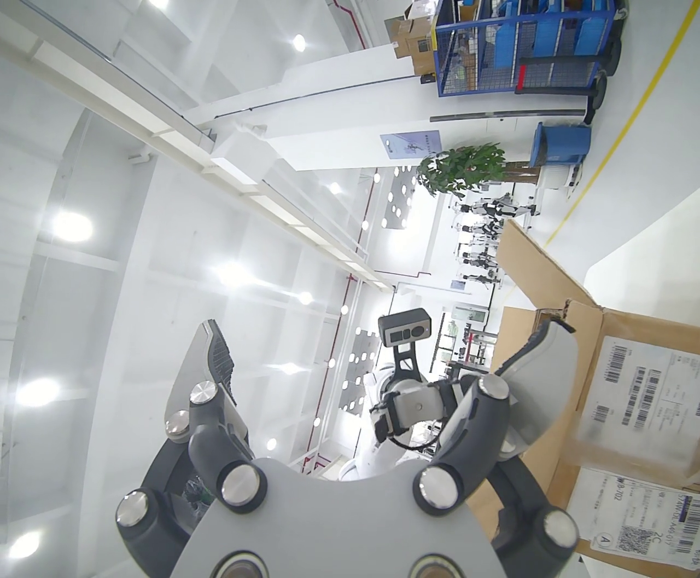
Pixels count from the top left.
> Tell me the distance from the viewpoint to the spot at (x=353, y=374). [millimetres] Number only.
6324
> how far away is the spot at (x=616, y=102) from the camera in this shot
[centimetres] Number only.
160.2
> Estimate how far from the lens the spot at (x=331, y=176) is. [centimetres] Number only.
503.8
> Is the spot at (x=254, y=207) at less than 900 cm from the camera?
yes
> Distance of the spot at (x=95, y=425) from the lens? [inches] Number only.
113.5
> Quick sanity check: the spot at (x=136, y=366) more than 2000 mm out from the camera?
yes
